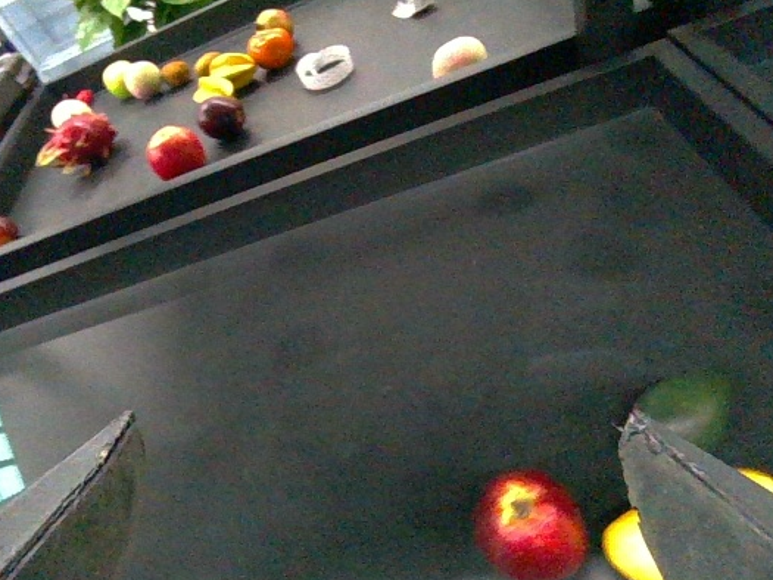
- Based on this photo, does the dark green fruit near (685, 408) appear right of the end effector?
[a] Yes [b] No
- [a] Yes
- Where is the dark green fruit near (685, 408) relative to the apple near (530, 527) in the image, left or right?
[a] right [b] left
- [a] right
- Give the horizontal direction the mango near (627, 551) has to move in to be centred in the image.
[a] left [b] right
- [a] left
- Ignoring horizontal offset, is the dark green fruit near (685, 408) down or up from the mango near (627, 551) in the frame?
[a] up [b] down
- [a] up
